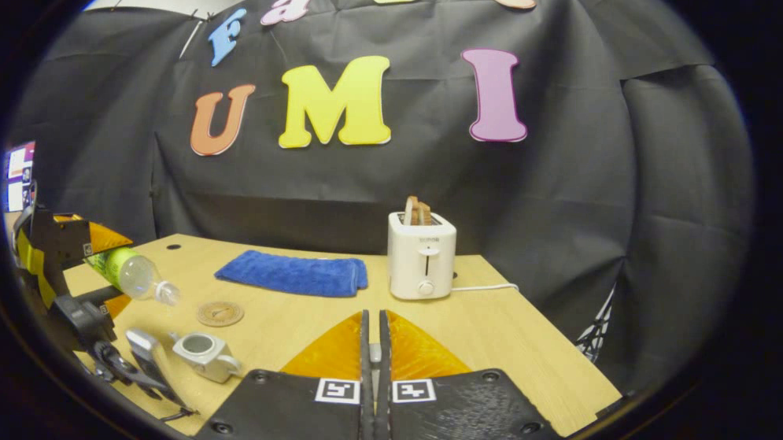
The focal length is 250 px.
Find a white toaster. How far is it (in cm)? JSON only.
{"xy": [422, 244], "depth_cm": 43.4}
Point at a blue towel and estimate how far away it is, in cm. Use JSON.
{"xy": [327, 278], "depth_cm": 53.1}
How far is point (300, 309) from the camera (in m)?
0.418
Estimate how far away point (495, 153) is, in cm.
57.5
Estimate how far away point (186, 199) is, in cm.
81.5
